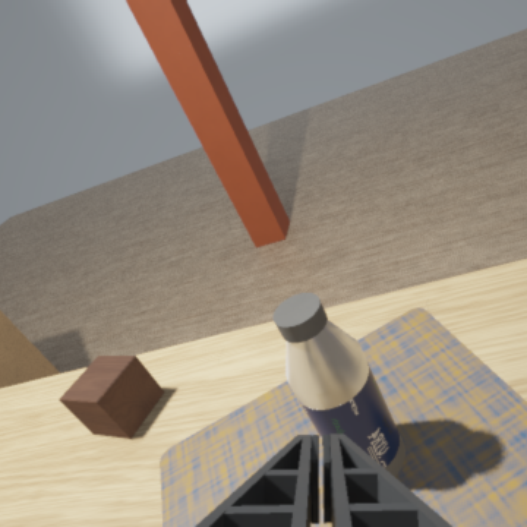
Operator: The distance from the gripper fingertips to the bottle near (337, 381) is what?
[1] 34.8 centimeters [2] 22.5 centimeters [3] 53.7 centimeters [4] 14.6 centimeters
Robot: 4
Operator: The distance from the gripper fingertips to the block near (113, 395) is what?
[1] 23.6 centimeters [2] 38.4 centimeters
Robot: 2
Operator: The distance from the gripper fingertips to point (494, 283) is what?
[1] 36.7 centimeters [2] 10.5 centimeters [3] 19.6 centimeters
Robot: 1
